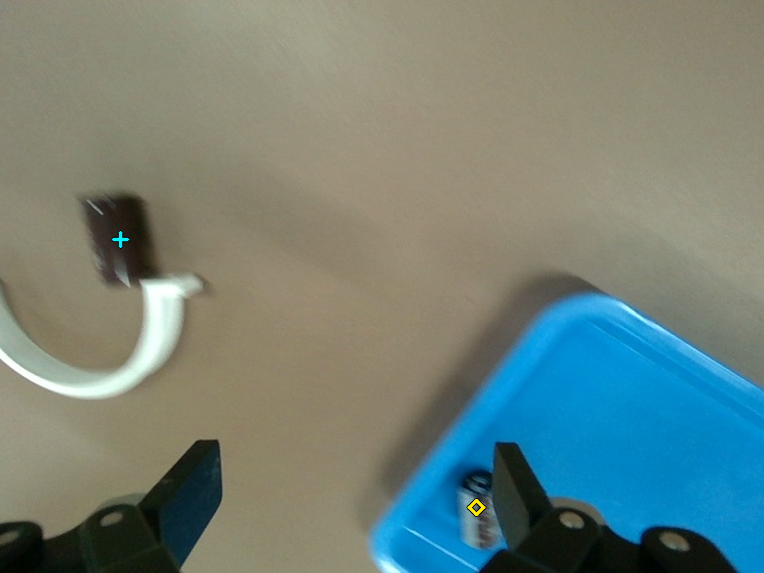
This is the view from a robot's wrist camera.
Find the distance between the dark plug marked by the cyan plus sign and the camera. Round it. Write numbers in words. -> twelve inches
